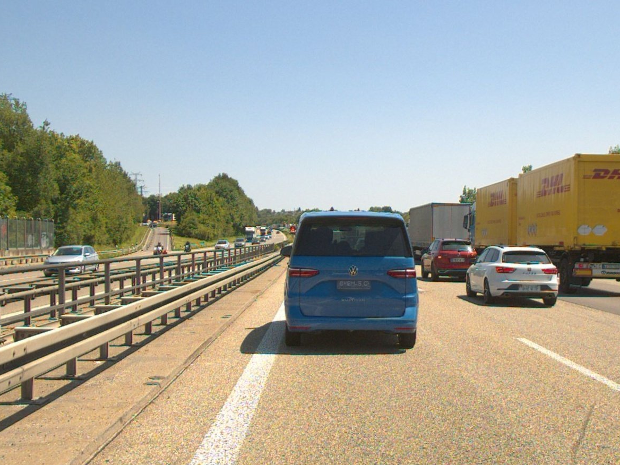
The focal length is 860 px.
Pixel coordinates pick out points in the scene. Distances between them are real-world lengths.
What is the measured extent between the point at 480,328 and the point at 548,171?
48.9 feet

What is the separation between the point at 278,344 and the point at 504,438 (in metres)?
6.04

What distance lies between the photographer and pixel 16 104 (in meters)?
79.2

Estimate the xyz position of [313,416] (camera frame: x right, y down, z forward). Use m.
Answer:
(0.03, 1.49, 7.28)

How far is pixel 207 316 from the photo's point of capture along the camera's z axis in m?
15.7

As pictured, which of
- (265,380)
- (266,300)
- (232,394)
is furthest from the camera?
(266,300)

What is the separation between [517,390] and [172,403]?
3.45m

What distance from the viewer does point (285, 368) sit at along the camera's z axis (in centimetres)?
1009

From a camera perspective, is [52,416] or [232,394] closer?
[52,416]

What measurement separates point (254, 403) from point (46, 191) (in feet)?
252

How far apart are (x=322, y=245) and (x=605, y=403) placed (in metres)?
4.63

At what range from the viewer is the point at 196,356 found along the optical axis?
10.8 m

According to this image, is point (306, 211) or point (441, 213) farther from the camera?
point (441, 213)

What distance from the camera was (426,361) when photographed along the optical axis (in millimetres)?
10645

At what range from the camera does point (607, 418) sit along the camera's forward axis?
7.30 meters

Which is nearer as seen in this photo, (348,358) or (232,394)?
(232,394)

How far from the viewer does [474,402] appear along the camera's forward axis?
26.2ft

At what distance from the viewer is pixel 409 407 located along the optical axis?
25.4ft

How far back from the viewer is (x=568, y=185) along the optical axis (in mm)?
26143

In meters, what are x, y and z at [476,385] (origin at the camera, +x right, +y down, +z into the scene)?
(1.74, 1.52, 8.87)

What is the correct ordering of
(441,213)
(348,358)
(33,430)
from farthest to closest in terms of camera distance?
(441,213) → (348,358) → (33,430)

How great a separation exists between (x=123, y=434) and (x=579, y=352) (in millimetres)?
7396

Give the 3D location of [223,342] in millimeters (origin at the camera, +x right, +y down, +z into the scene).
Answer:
(-1258, 1515, 12505)
